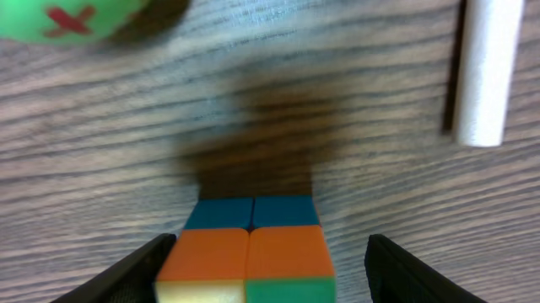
As the gripper's camera sees it, which way, up or down, to aim at the green ball? Answer in a sentence.
For the jaws to point directly at the green ball, the camera frame direction is up.

In your own frame, how far and which ways do you need to move to touch the coloured cube near (288, 210)? Answer in a sentence.
The TCP reaches the coloured cube near (288, 210) after a tool-frame translation of 0.8 cm to the right, 0.8 cm up and 1.3 cm forward.

left or right of the jaws: the green ball
Answer in a sentence.
Aligning the TCP with the green ball requires a shift to the left.

